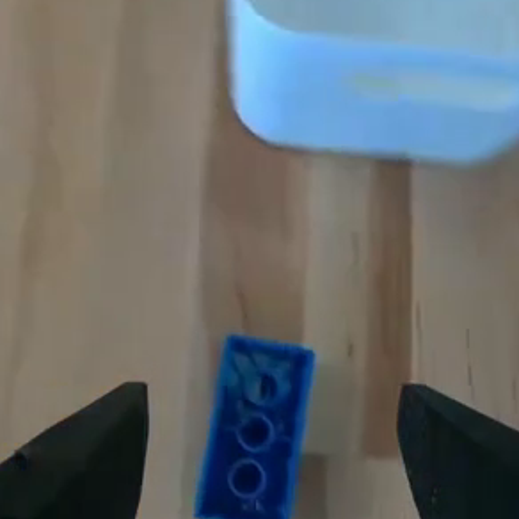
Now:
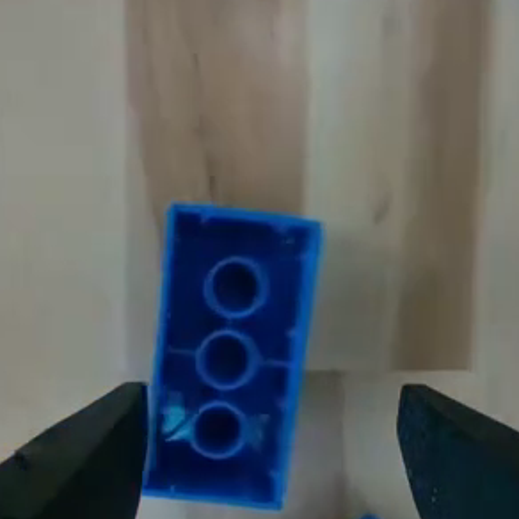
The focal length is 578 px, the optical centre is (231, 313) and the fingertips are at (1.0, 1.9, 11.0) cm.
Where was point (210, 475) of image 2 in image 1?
[240, 510]
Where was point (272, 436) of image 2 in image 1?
[282, 484]
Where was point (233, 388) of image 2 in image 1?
[258, 451]
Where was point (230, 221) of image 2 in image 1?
[262, 346]
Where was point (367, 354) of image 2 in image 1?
[342, 443]
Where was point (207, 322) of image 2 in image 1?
[244, 409]
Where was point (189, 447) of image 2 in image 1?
[228, 488]
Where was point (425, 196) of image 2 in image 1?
[378, 342]
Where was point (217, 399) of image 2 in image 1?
[248, 457]
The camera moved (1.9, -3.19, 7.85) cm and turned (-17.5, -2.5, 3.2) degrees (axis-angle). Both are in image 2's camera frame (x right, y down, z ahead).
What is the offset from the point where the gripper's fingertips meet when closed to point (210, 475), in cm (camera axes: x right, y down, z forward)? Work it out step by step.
Same point in image 1: (240, 510)
Lens distortion: small
Corrected for the turn = (240, 510) rotated by (17.5, 2.5, -3.2) degrees = (270, 325)
Parallax in y = 325 − 475 = -150 px
Pixels from centre = 325 − 313 = 12 px
Depth = (focal length × move down − pixels from centre × move ahead) ÷ parallax = (578 × (-3.19) − 12 × 7.85) ÷ (-150) = (-1843.82 − 94.2) ÷ (-150) = -1938.02 ÷ (-150) = 12.9 cm
Right of the camera = (x − centre x) × depth ÷ focal length = (210 − 231) × 12.9 ÷ 578 = -0.5 cm
Down from the camera = (y − centre y) × depth ÷ focal length = (475 − 313) × 12.9 ÷ 578 = 3.6 cm
Offset = (right, down, depth) − fingertips = (-0.5, 3.6, 12.9) − (1.0, 1.9, 11.0) = (-1.5, 1.7, 1.9) cm
Is that point where the fingertips would close? no
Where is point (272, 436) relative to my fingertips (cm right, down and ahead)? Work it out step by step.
Same point in image 1: (282, 484)
Lens distortion: small
Corrected for the turn = (282, 484) rotated by (17.5, 2.5, -3.2) degrees = (309, 299)
Parallax in y = 299 − 436 = -137 px
Pixels from centre = 299 − 313 = -14 px
Depth = (focal length × move down − pixels from centre × move ahead) ÷ parallax = (578 × (-3.19) − (-14) × 7.85) ÷ (-137) = (-1843.82 − (-109.9)) ÷ (-137) = -1733.92 ÷ (-137) = 12.7 cm
Right of the camera = (x − centre x) × depth ÷ focal length = (272 − 231) × 12.7 ÷ 578 = 0.9 cm
Down from the camera = (y − centre y) × depth ÷ focal length = (436 − 313) × 12.7 ÷ 578 = 2.7 cm
Offset = (right, down, depth) − fingertips = (0.9, 2.7, 12.7) − (1.0, 1.9, 11.0) = (-0.1, 0.8, 1.7) cm
Is that point where the fingertips would close? maybe
